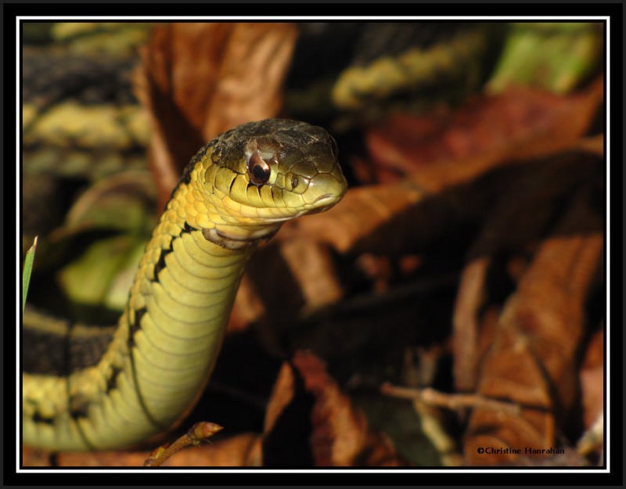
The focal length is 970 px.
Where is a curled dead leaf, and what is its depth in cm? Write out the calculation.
Position in the image: (207, 85)
Endpoints: (149, 146), (287, 23)
Size in the image = √((287 - 149)² + (146 - 23)²) = 185 px
Physical size ≈ 3.8 cm
Distance from the camera = focal length × physical size / size in the image = 970 × 3.8 / 185 = 19.9 cm
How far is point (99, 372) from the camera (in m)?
0.158
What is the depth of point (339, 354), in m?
0.187
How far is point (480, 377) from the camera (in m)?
0.178
